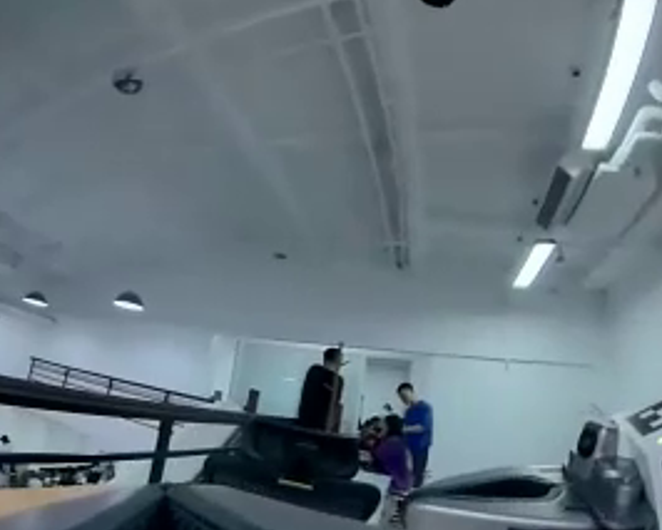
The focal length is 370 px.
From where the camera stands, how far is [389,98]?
9.703ft

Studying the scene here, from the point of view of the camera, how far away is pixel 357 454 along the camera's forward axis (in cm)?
101.4

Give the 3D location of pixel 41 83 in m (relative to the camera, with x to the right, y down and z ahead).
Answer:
(-2.307, -1.690, 2.420)

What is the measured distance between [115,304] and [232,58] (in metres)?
3.890

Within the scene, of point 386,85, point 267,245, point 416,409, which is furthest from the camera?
point 267,245

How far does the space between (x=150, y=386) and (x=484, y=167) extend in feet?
15.806

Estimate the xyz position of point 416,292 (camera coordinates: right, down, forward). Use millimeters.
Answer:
(1199, 368, 5577)

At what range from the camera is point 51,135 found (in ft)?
9.827

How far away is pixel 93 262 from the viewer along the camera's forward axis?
4.937 metres

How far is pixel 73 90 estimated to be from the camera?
2598mm

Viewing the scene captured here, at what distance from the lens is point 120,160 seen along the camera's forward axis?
11.635 ft

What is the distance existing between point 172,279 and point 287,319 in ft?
5.911

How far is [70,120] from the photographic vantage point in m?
2.891

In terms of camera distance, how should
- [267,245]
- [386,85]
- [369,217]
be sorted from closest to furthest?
[386,85], [369,217], [267,245]

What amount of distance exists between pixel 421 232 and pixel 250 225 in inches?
85.01

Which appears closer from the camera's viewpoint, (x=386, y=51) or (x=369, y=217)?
(x=386, y=51)

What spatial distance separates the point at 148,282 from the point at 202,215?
1471 millimetres

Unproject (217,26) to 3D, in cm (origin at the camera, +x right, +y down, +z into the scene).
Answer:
(-65.1, -169.3, 236.5)

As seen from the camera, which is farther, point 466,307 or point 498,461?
point 466,307

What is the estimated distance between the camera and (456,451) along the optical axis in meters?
4.669

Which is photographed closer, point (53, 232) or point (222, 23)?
point (222, 23)

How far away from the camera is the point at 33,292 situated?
4331 mm

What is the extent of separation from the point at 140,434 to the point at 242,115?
437.6cm
